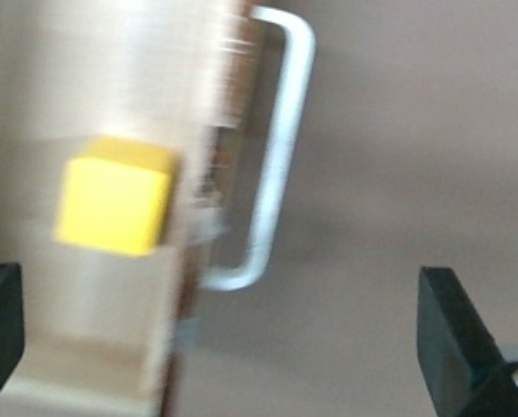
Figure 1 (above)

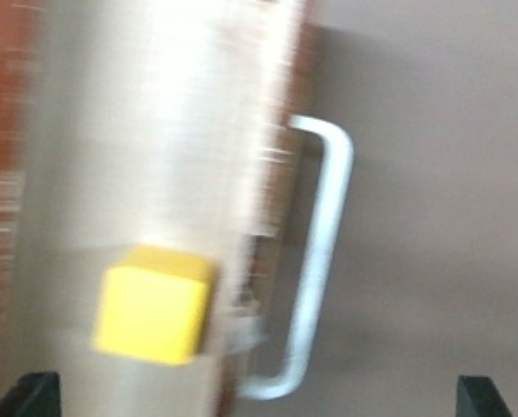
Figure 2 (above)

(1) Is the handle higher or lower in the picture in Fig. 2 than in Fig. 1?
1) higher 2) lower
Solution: 2)
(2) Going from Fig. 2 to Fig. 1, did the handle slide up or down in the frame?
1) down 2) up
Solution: 2)
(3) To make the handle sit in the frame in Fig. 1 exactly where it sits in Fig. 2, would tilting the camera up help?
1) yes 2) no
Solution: 1)
